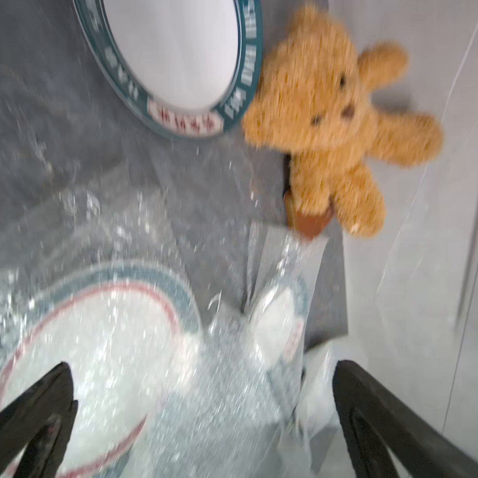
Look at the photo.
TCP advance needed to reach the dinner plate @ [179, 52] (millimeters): 214
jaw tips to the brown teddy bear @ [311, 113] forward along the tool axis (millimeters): 241
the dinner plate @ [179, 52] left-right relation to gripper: left
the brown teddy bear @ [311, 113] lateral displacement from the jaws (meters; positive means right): 0.112
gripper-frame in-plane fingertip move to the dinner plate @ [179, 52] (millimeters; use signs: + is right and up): -23, 115
